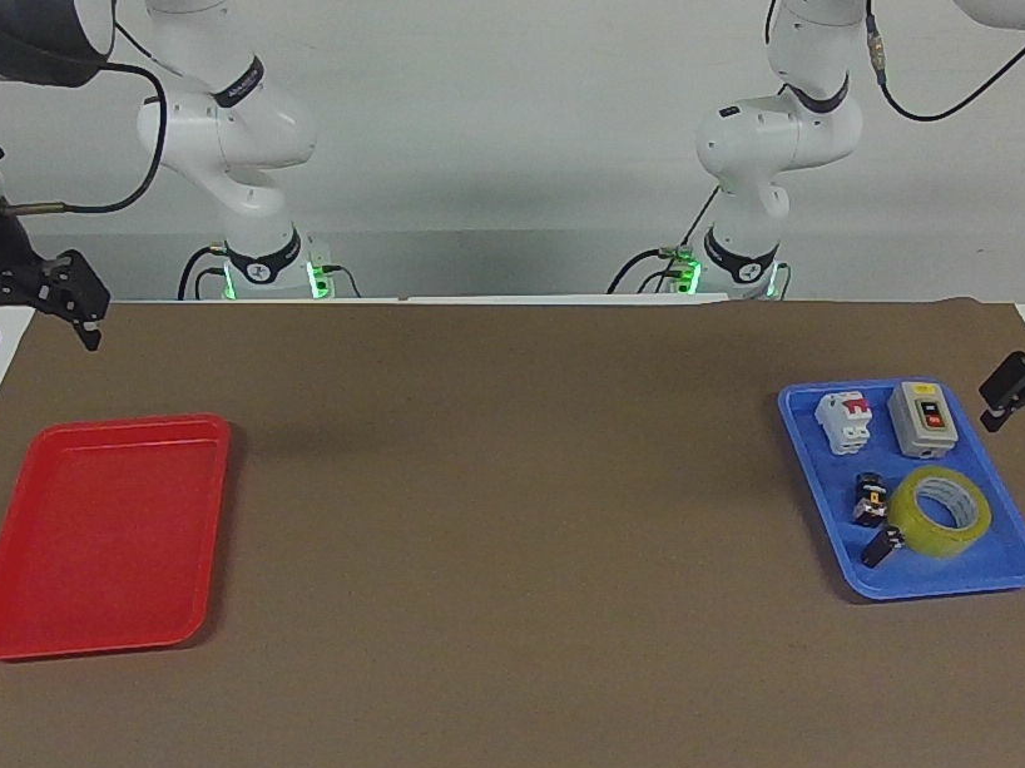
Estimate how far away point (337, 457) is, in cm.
106.6
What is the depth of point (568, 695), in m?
0.88
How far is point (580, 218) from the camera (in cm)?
188.1
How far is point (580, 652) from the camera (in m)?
0.91
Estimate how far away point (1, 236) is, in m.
0.59
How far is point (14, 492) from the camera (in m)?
0.99
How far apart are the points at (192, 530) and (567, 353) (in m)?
0.59
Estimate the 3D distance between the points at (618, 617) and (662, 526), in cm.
14.5
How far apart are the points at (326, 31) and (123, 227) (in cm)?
72.4
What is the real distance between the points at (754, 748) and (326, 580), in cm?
53.6
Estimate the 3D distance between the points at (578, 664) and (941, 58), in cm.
151.2
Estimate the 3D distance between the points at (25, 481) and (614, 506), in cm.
77.3
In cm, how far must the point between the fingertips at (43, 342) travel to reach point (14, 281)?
9.4
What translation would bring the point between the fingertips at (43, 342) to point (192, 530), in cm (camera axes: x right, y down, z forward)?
2.5, 20.2, 27.4
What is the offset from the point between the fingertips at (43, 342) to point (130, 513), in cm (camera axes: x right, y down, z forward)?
-6.1, 18.1, 29.0
